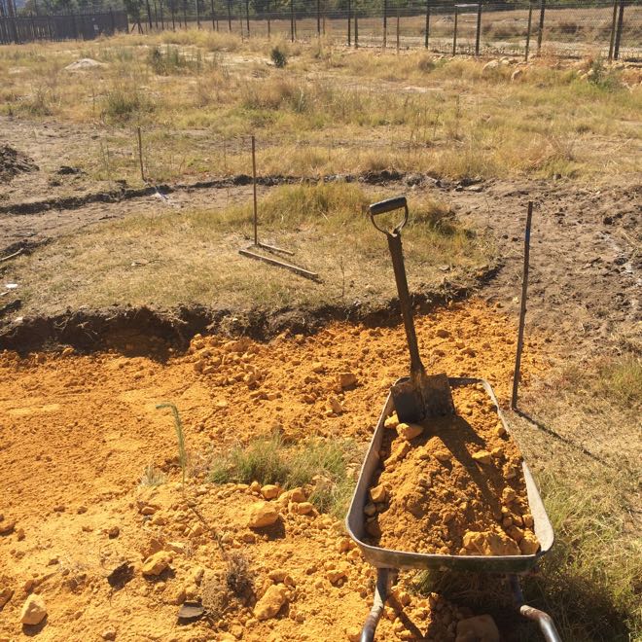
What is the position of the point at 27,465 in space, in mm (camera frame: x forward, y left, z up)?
(4348, 1916, -944)

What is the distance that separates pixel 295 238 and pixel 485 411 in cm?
428

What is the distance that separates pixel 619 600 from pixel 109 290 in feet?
15.5

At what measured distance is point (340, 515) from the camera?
3.54 metres

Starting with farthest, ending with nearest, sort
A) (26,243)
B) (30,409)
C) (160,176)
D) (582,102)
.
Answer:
(582,102) > (160,176) > (26,243) > (30,409)

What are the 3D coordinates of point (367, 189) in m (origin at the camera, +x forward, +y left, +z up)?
(8.84, -0.61, 1.75)

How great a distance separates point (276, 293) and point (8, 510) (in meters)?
2.83

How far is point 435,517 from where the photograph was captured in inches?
108

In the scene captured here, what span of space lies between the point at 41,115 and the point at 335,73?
10.3 meters

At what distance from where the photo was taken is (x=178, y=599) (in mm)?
2969

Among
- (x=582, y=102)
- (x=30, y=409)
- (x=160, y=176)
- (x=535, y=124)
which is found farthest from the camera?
(x=582, y=102)

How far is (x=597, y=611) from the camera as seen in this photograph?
9.49 feet

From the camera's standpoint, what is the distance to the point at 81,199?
8805 mm

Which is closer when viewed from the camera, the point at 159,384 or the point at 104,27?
the point at 159,384

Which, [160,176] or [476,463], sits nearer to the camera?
[476,463]

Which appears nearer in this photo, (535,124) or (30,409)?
(30,409)

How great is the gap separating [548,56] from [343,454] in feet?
65.9

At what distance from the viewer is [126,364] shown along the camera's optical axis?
542cm

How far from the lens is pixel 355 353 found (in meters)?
5.31

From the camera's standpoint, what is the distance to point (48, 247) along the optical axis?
714 cm

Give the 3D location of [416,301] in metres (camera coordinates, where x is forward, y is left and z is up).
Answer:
(5.98, -0.86, 0.18)

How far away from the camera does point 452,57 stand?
23.3 m

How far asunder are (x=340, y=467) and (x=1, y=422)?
8.44ft
